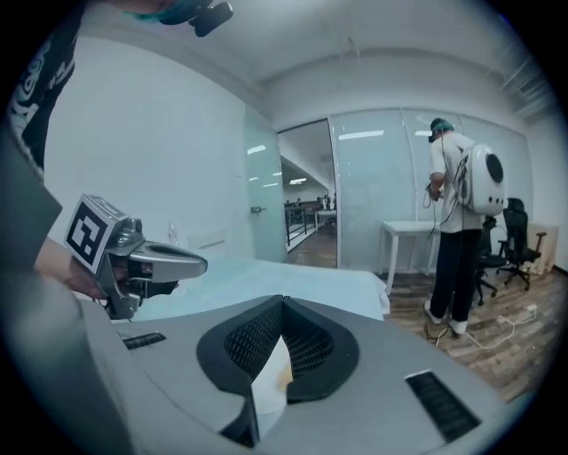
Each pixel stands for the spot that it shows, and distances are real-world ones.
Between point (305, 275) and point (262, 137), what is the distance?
1870mm

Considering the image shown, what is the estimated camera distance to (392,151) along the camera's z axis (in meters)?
1.278

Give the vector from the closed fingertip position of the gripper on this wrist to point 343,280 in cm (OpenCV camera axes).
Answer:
(18.8, 10.6, 26.8)

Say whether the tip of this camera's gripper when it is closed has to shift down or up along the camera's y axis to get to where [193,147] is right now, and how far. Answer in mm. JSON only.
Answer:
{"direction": "up", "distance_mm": 708}

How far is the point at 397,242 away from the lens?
1034mm

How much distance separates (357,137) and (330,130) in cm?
37.9

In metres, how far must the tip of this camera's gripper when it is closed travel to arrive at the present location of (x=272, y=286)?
0.304

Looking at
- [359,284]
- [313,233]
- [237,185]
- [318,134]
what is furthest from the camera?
[313,233]

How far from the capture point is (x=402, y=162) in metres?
1.251

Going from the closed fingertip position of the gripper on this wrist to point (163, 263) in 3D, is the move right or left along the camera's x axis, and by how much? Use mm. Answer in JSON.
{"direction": "left", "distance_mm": 139}

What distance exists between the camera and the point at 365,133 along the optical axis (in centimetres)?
138.1

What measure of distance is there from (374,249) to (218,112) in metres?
2.426

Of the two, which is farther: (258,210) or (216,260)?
(258,210)

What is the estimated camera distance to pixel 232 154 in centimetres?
123.5

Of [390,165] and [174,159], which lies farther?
[390,165]

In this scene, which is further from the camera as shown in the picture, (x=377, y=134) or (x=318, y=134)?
(x=318, y=134)

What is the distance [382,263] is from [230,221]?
1.927 meters

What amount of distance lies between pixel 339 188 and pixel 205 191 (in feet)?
5.149

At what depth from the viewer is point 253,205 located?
1.519 meters

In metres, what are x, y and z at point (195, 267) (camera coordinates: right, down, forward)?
(-0.122, 0.055, 0.162)

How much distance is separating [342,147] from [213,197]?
1.690m

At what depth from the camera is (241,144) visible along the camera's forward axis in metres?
1.322

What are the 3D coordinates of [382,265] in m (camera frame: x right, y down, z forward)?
(1.307, 0.493, 1.516)

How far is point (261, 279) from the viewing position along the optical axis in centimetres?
42.5

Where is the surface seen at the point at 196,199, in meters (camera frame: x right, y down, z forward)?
(-0.695, -0.229, 0.947)

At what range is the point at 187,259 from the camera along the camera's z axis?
15.4 cm

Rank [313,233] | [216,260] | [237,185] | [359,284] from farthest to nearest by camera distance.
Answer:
[313,233] → [237,185] → [216,260] → [359,284]
